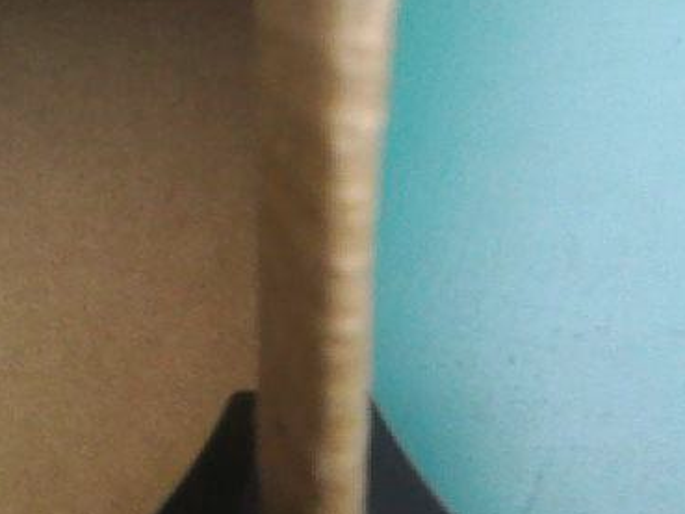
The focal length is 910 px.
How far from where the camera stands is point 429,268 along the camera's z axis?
33.9 cm

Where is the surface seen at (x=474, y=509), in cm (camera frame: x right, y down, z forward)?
(4.3, 8.3, 30.9)

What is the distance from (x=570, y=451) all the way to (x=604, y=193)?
9.3cm

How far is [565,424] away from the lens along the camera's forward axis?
313 millimetres

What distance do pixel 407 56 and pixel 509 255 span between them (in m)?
0.10

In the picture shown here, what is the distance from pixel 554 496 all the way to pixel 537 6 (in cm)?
18.9

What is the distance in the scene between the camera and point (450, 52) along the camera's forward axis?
369 mm

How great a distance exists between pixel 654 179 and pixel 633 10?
2.85 inches

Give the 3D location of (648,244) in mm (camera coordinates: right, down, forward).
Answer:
(107, -5, 330)

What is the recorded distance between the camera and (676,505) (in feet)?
0.98

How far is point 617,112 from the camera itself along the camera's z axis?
1.145 feet

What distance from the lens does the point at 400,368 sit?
0.33m

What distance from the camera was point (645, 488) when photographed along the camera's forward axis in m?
0.30

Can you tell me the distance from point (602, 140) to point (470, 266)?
6.9 cm

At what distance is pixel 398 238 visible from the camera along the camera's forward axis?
1.135 feet

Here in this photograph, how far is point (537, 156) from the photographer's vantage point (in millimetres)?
348

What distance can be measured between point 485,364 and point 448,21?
0.469 ft

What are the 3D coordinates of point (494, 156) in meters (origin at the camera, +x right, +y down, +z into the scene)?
(0.058, -0.038, 0.350)
